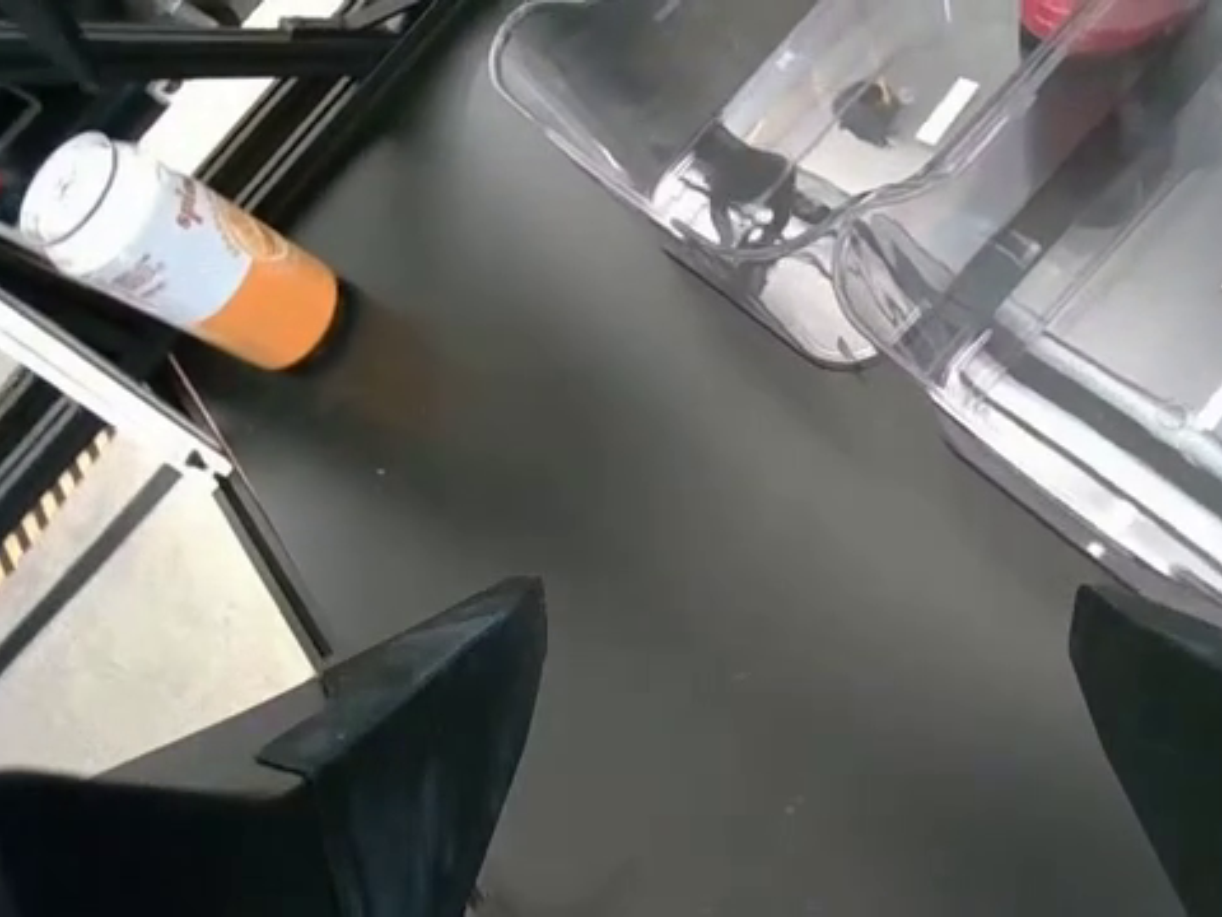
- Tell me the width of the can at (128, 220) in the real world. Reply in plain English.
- I'd put it at 6.2 cm.
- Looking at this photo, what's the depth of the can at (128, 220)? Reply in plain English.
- Maybe 34.3 cm.
